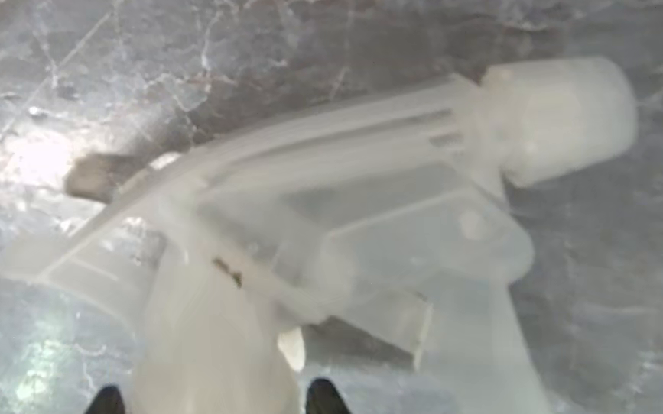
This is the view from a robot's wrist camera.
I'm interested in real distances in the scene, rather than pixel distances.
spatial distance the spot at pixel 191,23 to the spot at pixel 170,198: 3 centimetres
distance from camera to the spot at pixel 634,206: 10 centimetres
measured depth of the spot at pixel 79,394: 12 centimetres
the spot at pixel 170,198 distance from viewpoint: 9 centimetres
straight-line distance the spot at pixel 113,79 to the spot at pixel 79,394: 7 centimetres
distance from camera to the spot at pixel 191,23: 8 centimetres
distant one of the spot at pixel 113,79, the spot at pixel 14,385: the spot at pixel 14,385
